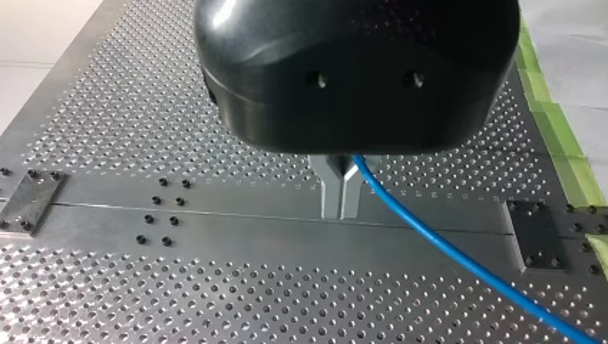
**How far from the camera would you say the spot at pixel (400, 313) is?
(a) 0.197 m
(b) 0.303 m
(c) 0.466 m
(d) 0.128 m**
c

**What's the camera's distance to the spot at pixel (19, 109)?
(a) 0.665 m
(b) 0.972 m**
a

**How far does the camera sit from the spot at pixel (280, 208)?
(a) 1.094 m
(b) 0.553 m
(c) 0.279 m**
b

